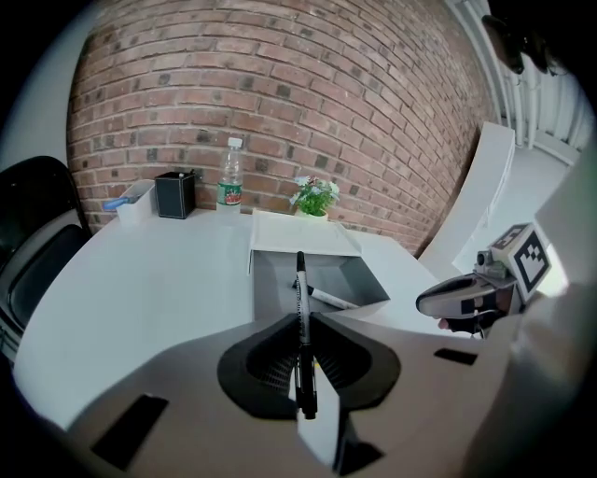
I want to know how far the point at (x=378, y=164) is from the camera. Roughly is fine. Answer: Roughly 0.50 meters.
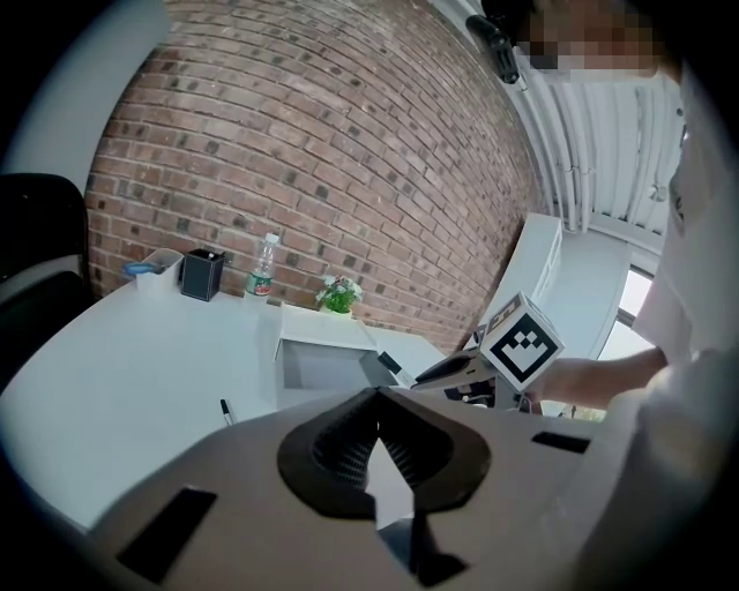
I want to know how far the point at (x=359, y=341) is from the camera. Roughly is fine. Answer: Roughly 0.44 meters.
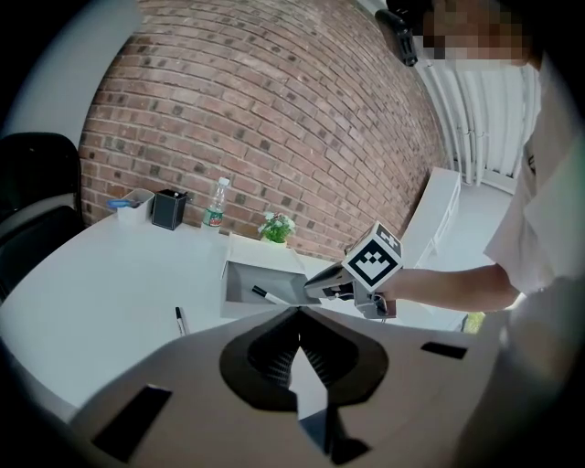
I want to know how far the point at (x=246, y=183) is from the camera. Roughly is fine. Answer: Roughly 0.52 meters.
